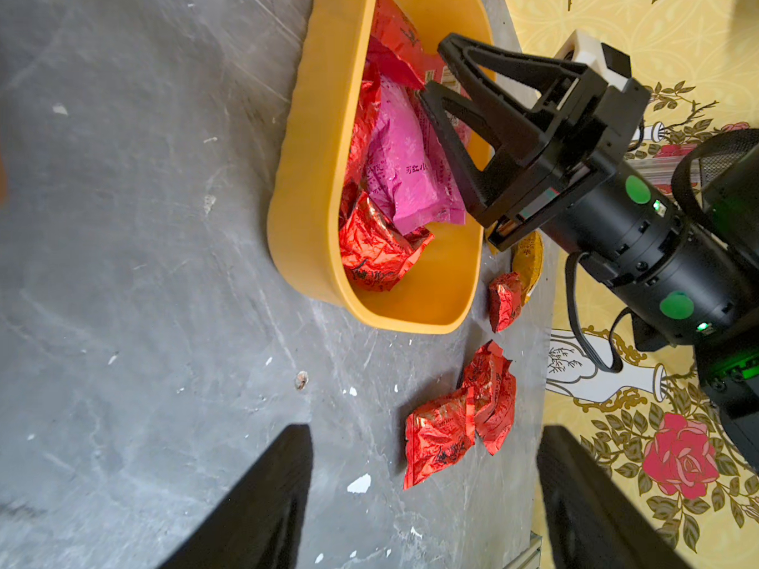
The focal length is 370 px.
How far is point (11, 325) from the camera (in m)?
0.13
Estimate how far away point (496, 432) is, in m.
0.46
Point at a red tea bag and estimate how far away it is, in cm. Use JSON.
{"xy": [440, 427], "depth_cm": 32.6}
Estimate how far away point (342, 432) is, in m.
0.26
